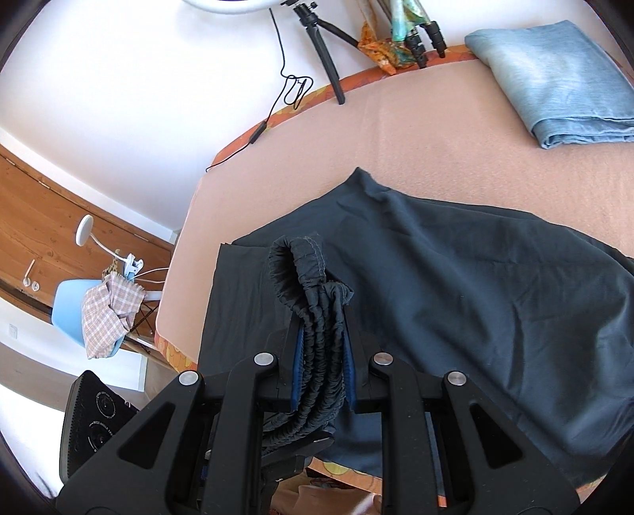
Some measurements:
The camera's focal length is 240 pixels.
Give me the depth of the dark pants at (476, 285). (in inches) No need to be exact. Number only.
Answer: 6
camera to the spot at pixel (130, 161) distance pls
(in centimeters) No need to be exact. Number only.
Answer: 80
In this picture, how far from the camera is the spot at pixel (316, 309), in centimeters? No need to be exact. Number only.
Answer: 10
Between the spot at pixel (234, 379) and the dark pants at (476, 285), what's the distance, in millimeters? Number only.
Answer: 173
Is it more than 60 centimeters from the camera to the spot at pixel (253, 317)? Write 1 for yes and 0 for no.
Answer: 0
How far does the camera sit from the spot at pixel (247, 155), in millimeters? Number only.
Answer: 538
